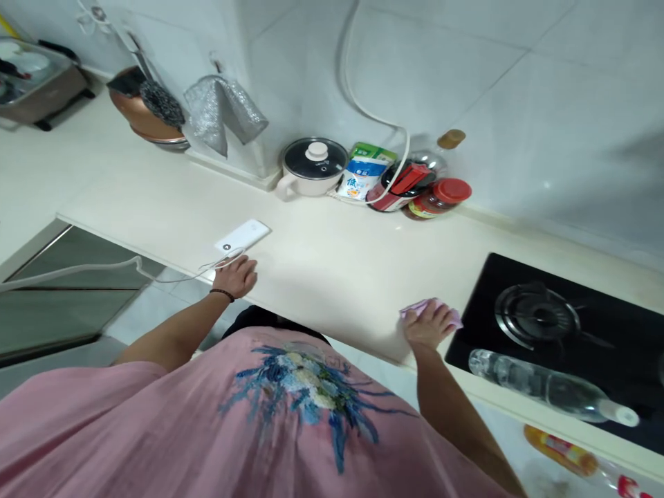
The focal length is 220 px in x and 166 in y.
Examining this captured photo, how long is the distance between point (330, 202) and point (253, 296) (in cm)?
42.6

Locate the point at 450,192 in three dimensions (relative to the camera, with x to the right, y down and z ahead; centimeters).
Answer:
(27.1, -17.6, 58.1)

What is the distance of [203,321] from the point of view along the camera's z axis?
0.363 metres

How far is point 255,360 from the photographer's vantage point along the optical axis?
0.216 metres

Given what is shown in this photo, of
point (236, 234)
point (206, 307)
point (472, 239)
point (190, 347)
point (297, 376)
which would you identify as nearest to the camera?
point (297, 376)

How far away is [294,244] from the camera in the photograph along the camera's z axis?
0.635 meters

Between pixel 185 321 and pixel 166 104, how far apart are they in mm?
551

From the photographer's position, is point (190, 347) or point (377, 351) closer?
point (190, 347)

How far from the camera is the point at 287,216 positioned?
0.642m

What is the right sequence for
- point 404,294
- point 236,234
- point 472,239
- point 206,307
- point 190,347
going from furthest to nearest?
point 472,239, point 404,294, point 236,234, point 206,307, point 190,347

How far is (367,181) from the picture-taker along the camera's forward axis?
660 mm

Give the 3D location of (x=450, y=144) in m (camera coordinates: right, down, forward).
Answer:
(0.204, -0.244, 0.436)

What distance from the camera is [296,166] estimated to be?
630 millimetres

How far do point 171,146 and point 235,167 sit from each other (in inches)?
10.24

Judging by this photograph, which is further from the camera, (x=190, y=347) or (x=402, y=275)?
(x=402, y=275)

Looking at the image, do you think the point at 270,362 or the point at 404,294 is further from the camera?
the point at 404,294

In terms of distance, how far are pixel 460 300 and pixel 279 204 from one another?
625 millimetres

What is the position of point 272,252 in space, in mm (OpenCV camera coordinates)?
(-172, 12, 609)

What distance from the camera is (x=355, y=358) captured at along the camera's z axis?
1.444 m

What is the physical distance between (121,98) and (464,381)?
1.208 m

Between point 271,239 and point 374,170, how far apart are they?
1.262 feet

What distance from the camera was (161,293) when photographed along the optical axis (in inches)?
48.83

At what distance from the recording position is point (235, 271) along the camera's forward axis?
20.47 inches
